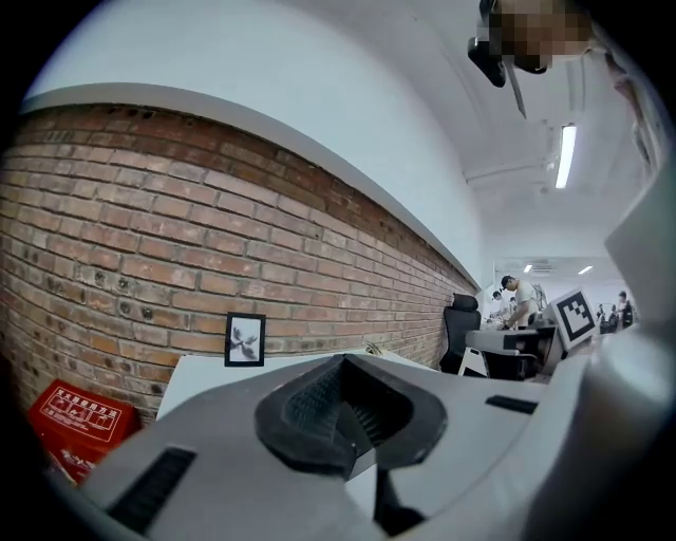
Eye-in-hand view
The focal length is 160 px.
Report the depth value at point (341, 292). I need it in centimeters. roughly 63.2 centimeters
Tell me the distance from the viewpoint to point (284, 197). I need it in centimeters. roughly 48.7 centimeters
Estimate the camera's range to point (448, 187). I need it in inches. roughly 44.1 inches
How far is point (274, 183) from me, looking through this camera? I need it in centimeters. roughly 46.2 centimeters
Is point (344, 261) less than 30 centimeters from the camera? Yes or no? no
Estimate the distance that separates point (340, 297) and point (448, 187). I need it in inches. roughly 52.9 inches
